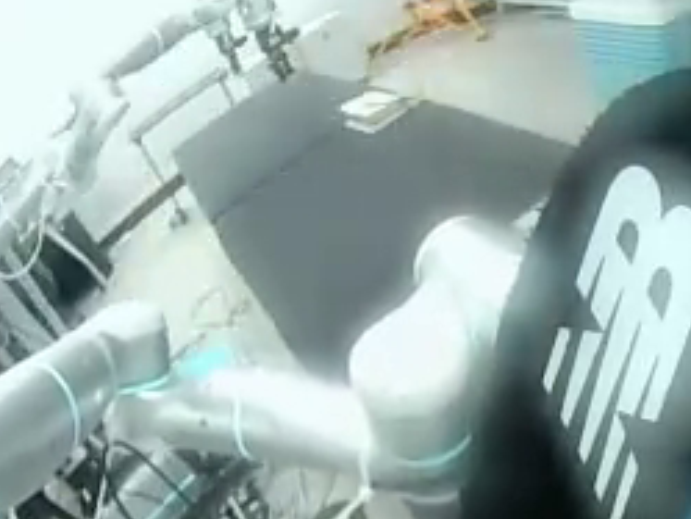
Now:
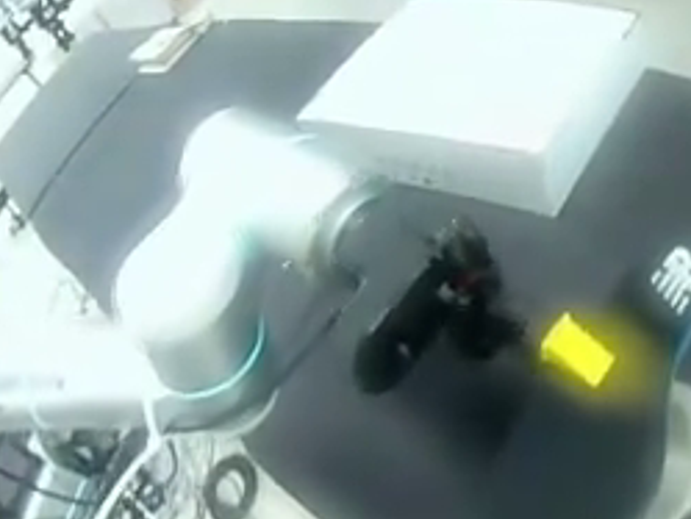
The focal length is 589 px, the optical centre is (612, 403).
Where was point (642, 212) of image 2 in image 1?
out of view
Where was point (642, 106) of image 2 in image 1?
out of view
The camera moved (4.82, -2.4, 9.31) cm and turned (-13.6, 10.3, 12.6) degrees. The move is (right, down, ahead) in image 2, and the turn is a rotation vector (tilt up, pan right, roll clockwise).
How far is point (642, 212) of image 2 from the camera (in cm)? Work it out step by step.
Match in image 1: out of view, so can't triangulate
Estimated depth ≈ 62.8 cm
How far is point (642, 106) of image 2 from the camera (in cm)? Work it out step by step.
Match in image 1: out of view, so can't triangulate
Estimated depth ≈ 68.8 cm
